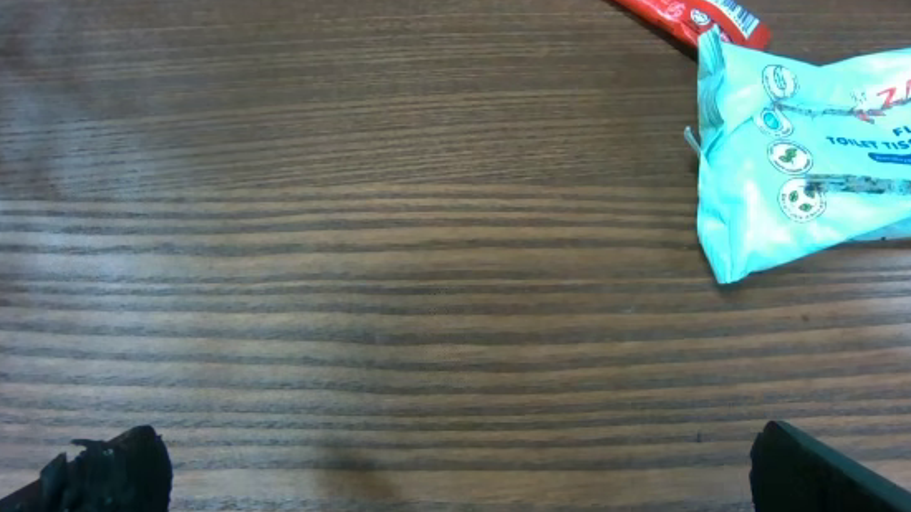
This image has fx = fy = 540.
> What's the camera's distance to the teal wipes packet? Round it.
17cm or so.
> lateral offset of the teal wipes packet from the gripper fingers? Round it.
Roughly 12cm right for the teal wipes packet.
